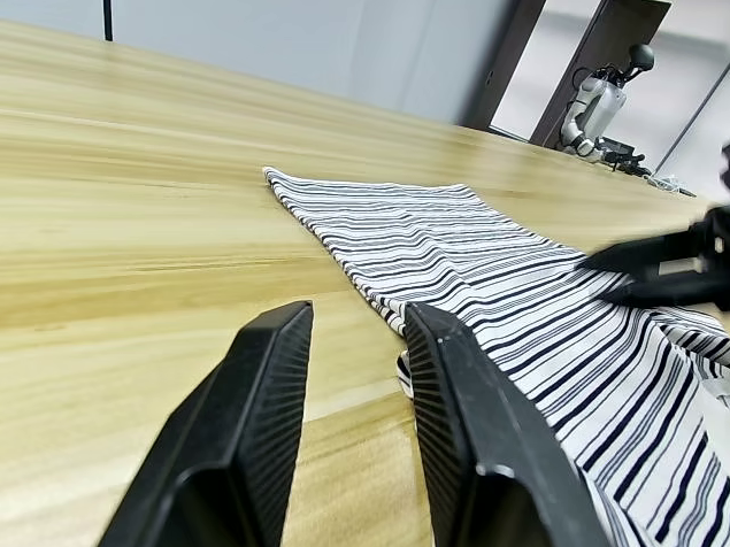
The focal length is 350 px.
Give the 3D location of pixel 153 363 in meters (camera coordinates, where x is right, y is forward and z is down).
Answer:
(-0.090, 0.148, 0.039)

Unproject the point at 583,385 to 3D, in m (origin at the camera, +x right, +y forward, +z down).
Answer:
(0.124, 0.194, 0.064)

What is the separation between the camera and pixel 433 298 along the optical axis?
9.24 inches

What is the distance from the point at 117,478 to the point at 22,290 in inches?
4.37

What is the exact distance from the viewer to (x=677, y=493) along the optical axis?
151mm

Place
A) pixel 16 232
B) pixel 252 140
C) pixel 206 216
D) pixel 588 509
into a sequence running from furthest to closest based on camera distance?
pixel 252 140
pixel 206 216
pixel 16 232
pixel 588 509

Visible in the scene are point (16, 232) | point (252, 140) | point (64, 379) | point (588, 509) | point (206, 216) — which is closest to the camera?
point (588, 509)

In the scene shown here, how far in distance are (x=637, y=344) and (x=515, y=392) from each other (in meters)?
0.248

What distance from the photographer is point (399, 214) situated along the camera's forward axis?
1.144ft

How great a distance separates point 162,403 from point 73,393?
3.1cm

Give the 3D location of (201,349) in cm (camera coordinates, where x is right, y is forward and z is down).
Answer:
(-7.6, 16.2, 3.6)

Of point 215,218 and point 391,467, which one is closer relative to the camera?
point 391,467

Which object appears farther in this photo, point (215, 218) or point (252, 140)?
point (252, 140)

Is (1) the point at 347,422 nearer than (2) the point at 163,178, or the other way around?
(1) the point at 347,422

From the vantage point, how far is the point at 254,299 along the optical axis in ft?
0.658

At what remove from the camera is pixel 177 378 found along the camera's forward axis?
145 mm

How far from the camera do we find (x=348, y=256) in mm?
257

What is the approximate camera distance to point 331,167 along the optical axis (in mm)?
434

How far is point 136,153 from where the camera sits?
12.28 inches

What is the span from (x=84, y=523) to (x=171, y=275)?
0.417 feet

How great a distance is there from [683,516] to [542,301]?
145mm

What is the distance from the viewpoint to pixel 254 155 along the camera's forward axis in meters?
0.392

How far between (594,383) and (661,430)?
0.123ft
